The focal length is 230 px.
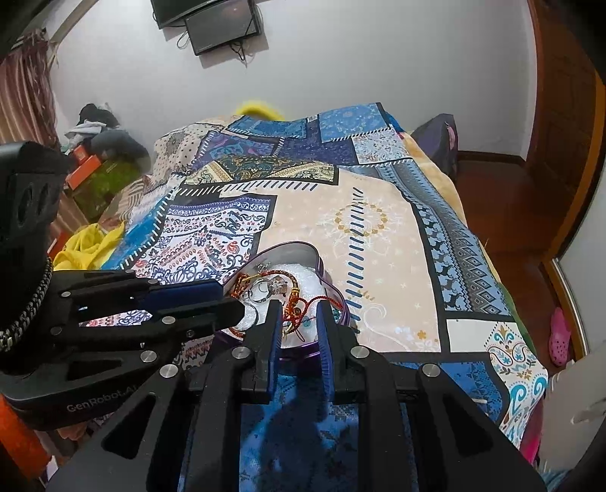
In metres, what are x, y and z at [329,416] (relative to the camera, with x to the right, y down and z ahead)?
(0.019, 0.093, 0.105)

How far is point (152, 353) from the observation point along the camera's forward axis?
0.073 m

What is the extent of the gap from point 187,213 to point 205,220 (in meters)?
0.049

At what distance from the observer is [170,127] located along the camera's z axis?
4.231 feet

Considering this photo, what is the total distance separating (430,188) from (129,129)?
1925 millimetres

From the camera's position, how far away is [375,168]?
0.440 meters

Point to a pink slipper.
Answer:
[560,336]

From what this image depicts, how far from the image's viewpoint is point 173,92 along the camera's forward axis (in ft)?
3.626

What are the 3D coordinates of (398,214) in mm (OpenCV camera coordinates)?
(109, -38, 230)

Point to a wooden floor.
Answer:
(503, 211)

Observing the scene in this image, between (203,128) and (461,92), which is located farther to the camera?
(461,92)

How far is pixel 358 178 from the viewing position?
0.301m

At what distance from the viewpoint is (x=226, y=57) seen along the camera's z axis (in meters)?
0.960

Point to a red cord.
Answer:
(300, 309)

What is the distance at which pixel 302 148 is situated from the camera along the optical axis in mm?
605

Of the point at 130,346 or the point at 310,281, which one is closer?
the point at 130,346

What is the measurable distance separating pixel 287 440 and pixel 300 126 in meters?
0.788

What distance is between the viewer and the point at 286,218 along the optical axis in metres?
0.270

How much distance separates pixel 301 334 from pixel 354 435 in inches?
2.74

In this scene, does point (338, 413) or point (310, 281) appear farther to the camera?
point (310, 281)
